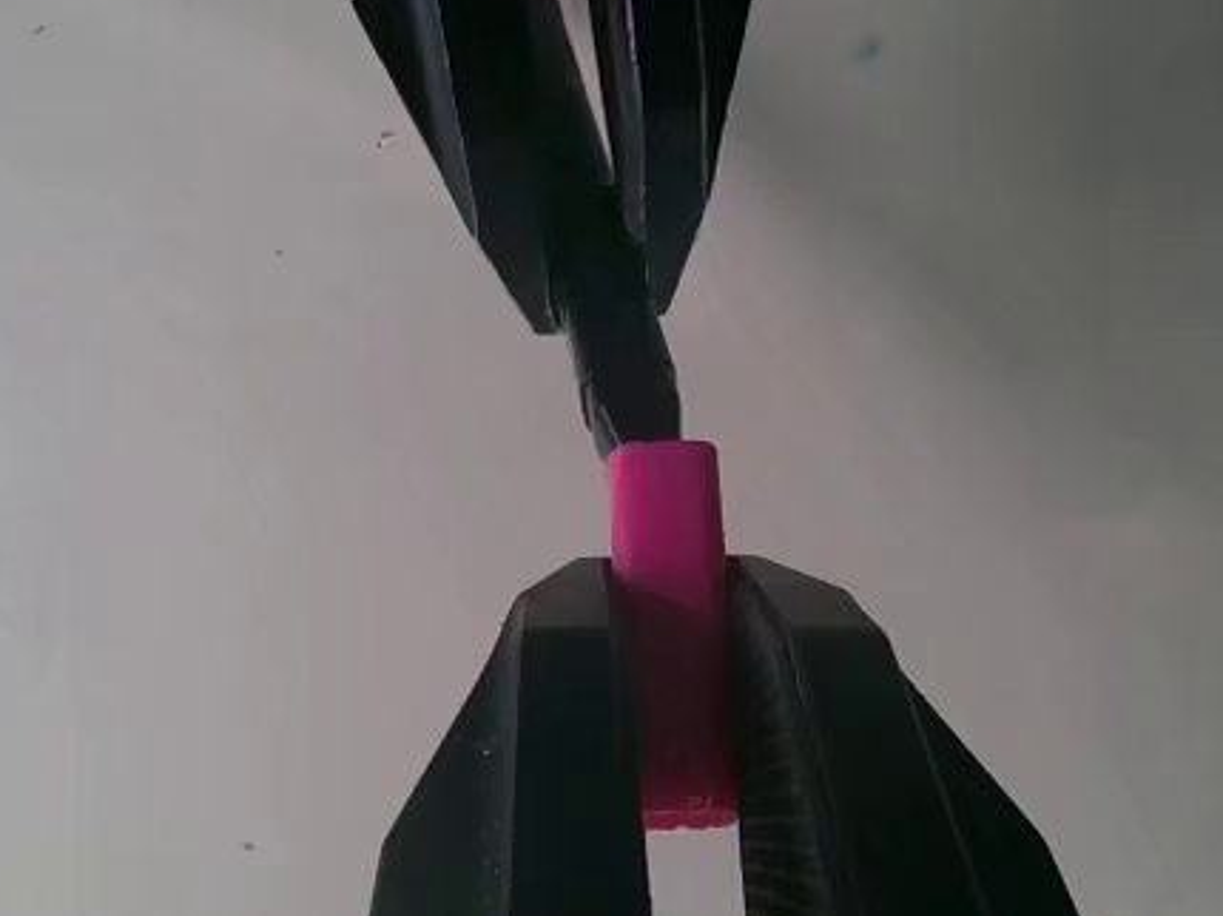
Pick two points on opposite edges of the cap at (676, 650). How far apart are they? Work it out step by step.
Actual size: about 3.3 cm
Edges: (660, 442), (690, 828)
Apparent size = sqrt((690 - 660)^2 + (828 - 442)^2) = 387 px
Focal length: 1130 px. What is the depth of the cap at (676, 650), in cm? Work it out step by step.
Depth = focal length * actual size / apparent size = 1130 * 3.3 / 387 = 9.6 cm
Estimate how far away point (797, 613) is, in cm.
8.2
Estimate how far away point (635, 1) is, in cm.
9.8
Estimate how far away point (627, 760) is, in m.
0.068
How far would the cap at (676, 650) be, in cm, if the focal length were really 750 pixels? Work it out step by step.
Depth = focal length * actual size / apparent size = 750 * 3.3 / 387 = 6.4 cm
